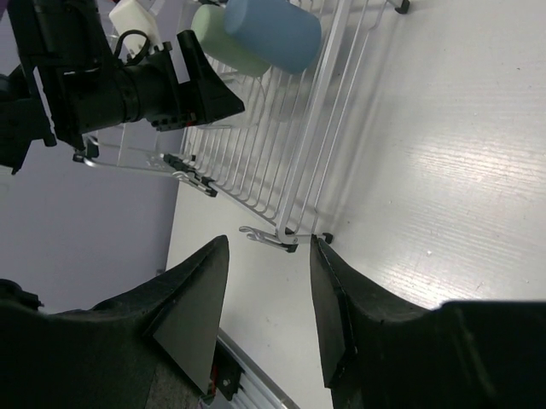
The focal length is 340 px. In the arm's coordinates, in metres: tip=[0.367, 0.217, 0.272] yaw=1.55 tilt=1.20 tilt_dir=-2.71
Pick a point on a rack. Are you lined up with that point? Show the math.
Rack: at (270, 166)
Spot straight below the gripper: (478, 243)
Gap right in the image ≈ -0.304 m
Gap up in the image ≈ 0.125 m
Image right, in the arm's axes = (cos(yaw), sin(yaw)) = (cos(1.55), sin(1.55)) = (0.021, 1.000)
Image up, in the arm's axes = (-sin(yaw), cos(yaw)) = (-1.000, 0.021)
Move = gap right × image right + gap up × image up = -0.304 × (0.021, 1.000) + 0.125 × (-1.000, 0.021) = (-0.131, -0.301) m
New position = tip + move = (0.367, 0.217) + (-0.131, -0.301) = (0.236, -0.084) m
Distance to move = √((-0.131)² + (-0.301)²) = 0.328 m
Lined up (within 0.02 m)? 0.328 ≥ 0.02, so no
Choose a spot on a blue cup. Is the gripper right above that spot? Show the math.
Blue cup: at (275, 30)
Spot straight below the gripper: (478, 243)
Gap right in the image ≈ -0.158 m
Gap up in the image ≈ 0.245 m
Image right, in the arm's axes = (cos(yaw), sin(yaw)) = (cos(1.55), sin(1.55)) = (0.021, 1.000)
Image up, in the arm's axes = (-sin(yaw), cos(yaw)) = (-1.000, 0.021)
Move = gap right × image right + gap up × image up = -0.158 × (0.021, 1.000) + 0.245 × (-1.000, 0.021) = (-0.248, -0.153) m
New position = tip + move = (0.367, 0.217) + (-0.248, -0.153) = (0.119, 0.064) m
Distance to move = √((-0.248)² + (-0.153)²) = 0.291 m
Lined up (within 0.02 m)? 0.291 ≥ 0.02, so no
